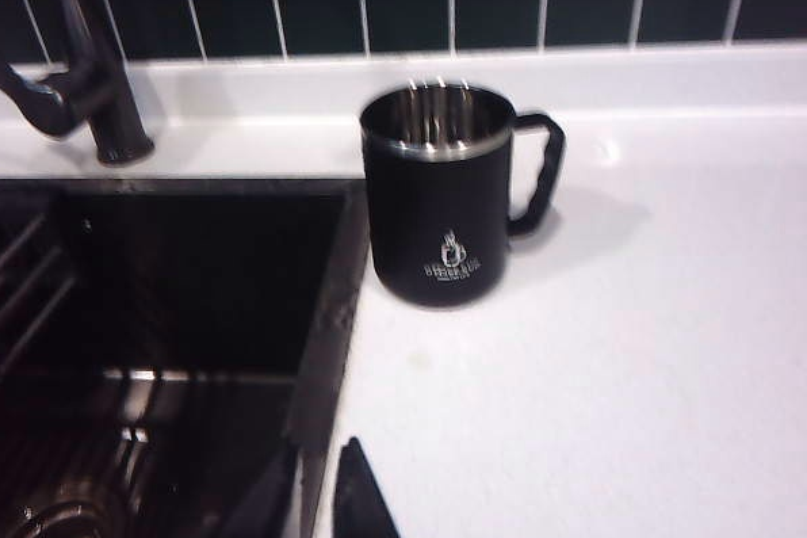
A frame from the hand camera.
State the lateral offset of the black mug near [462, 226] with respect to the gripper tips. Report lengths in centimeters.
Right: 4.8 centimeters

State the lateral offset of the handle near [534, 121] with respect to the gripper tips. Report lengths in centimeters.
Right: 8.9 centimeters

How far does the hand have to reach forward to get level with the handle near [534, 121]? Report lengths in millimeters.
262 millimeters

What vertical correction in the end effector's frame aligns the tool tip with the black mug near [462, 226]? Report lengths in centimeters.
Down: 9.2 centimeters

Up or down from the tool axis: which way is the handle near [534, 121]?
Down

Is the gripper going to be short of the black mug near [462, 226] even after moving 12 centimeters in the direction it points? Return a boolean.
True

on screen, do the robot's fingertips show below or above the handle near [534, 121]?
Below

